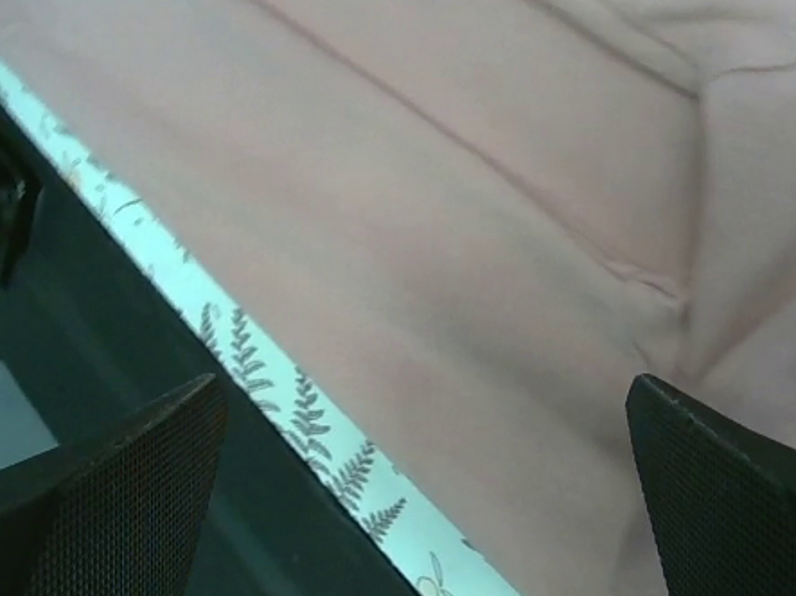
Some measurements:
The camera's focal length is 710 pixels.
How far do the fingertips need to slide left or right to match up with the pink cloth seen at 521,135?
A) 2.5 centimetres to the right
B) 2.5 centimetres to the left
A

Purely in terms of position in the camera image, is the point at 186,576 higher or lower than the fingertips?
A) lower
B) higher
A

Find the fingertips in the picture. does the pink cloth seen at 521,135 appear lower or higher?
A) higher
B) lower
A

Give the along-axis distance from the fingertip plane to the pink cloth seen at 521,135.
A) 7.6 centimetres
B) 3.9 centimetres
A

